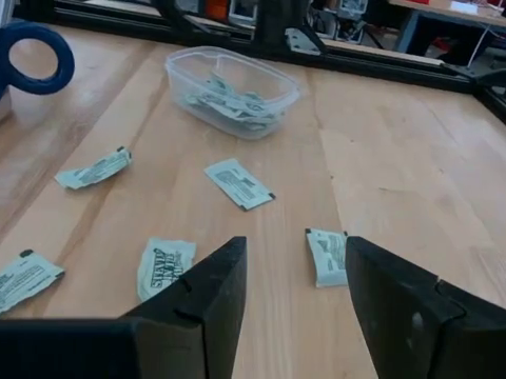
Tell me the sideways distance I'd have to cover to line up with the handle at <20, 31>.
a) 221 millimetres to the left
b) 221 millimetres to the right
a
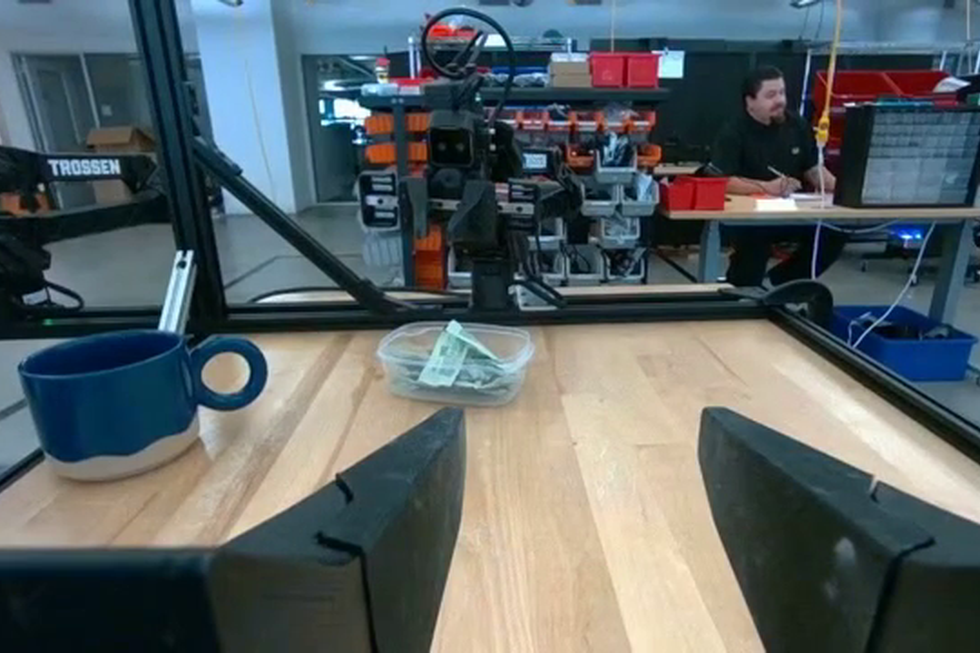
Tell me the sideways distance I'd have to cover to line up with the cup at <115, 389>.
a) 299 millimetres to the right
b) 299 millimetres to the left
b
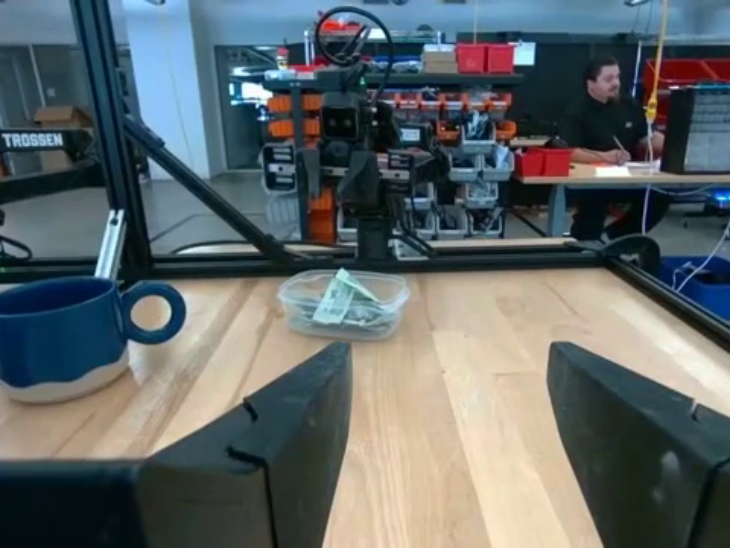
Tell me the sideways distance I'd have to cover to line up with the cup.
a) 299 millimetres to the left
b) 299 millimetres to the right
a
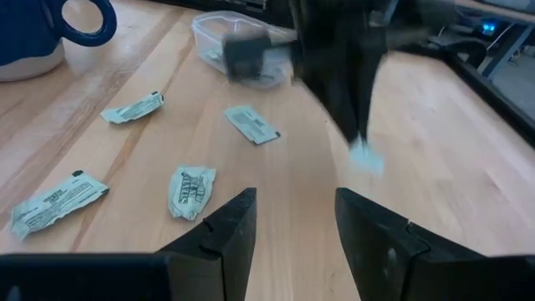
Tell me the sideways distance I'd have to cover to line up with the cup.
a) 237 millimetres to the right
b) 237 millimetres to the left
b
